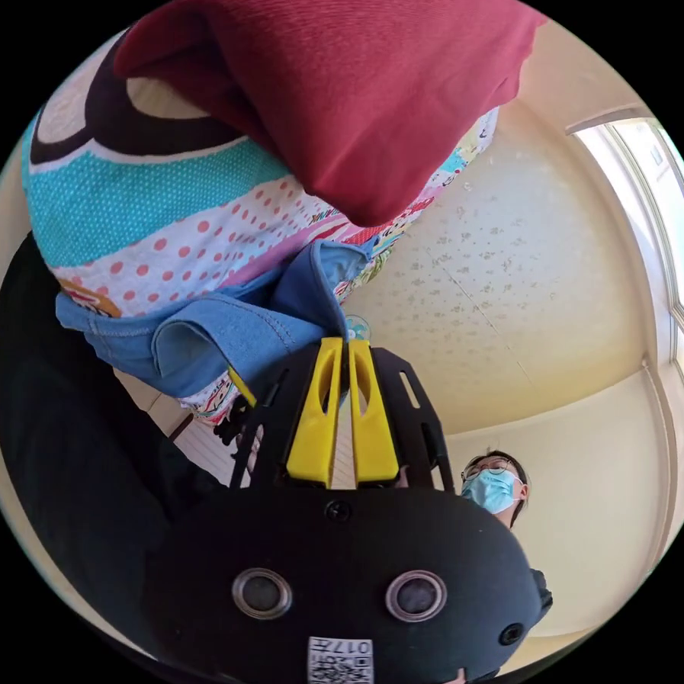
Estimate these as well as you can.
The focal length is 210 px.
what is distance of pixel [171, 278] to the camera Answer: Looks like 13.0 cm.
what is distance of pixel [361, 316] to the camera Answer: Looks like 213.8 cm.
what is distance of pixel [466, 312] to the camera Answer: Looks like 157.5 cm.
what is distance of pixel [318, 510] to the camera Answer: Looks like 4.6 cm.
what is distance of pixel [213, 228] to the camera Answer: Looks like 13.1 cm.
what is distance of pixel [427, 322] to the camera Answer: Looks like 182.2 cm.
